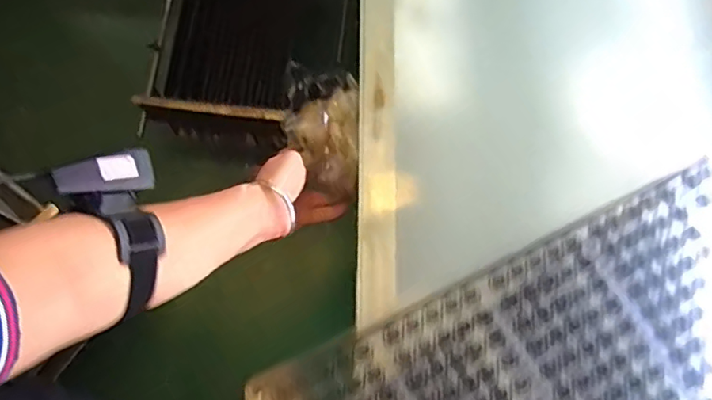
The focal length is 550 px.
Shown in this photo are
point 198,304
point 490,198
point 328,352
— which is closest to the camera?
point 328,352

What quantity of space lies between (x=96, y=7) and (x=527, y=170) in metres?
1.497

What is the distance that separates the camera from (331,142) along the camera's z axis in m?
0.541

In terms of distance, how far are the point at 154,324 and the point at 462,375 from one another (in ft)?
3.013

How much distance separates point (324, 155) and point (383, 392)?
236 millimetres

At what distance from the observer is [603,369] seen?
0.461 metres

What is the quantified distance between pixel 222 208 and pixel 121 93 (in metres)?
1.490

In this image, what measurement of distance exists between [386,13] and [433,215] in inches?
8.53

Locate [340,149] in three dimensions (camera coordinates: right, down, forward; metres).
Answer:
(-0.016, -0.050, 0.545)

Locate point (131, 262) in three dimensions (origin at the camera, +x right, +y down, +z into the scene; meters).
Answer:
(-0.149, 0.042, 0.359)

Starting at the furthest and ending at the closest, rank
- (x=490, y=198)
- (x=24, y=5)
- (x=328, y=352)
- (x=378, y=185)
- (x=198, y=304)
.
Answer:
(x=24, y=5), (x=198, y=304), (x=490, y=198), (x=378, y=185), (x=328, y=352)

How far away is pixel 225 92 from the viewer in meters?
1.307

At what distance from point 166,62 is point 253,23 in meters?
0.242

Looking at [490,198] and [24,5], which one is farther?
[24,5]

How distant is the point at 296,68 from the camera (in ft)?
1.945

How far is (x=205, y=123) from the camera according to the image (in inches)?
49.51

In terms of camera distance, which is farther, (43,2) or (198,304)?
(43,2)

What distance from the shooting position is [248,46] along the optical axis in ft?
4.394

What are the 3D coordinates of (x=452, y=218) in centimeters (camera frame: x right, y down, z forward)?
(10.5, 2.0, 60.8)

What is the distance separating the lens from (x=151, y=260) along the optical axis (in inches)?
14.64

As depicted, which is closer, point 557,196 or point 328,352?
point 328,352

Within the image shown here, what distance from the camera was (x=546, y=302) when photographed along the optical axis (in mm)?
475

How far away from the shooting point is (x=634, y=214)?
504mm
